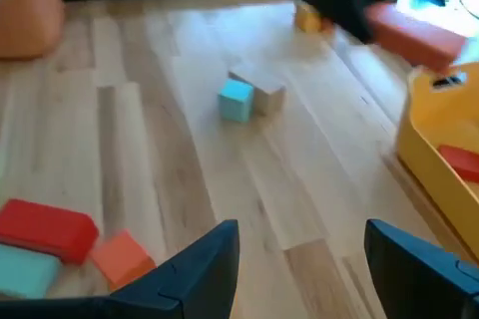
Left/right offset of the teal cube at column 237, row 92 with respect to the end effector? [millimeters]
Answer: left by 51 millimeters
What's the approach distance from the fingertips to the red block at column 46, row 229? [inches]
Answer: 4.0 inches
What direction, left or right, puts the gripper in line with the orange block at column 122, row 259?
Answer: left
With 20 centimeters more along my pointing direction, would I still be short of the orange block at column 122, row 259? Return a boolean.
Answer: false
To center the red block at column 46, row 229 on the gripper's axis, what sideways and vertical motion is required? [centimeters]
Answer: left by 17.1 centimeters and down by 5.8 centimeters
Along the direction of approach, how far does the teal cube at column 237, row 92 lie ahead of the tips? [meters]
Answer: 0.247 meters
